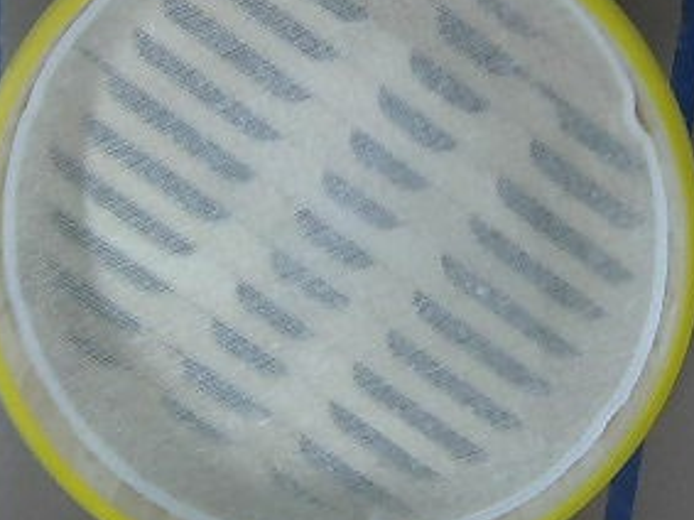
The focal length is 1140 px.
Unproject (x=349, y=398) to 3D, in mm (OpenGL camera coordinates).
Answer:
(1, -47, -395)

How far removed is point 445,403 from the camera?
0.395 m

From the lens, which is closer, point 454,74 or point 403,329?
point 454,74

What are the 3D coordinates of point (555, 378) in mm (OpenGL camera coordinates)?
(70, -40, -390)

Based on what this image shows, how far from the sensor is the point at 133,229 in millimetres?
378

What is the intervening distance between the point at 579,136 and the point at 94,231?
16.2 cm

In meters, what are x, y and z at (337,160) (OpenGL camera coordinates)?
(-0.003, 0.033, -0.373)

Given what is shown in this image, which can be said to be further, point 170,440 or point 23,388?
point 170,440

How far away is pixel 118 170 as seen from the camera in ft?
1.219

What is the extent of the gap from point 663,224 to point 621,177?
0.065ft

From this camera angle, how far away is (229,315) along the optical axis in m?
0.387

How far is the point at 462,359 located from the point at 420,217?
5.2 centimetres

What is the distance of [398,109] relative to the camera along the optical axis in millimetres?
367

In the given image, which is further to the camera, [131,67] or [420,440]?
[420,440]

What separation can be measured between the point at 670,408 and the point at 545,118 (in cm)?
12.6

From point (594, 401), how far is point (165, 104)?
0.562 feet

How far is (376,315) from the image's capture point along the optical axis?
0.387 m

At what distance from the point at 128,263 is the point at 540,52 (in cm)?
15.2

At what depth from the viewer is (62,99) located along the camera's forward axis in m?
0.360

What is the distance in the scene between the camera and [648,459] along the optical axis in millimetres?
428

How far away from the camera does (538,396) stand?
0.392 metres
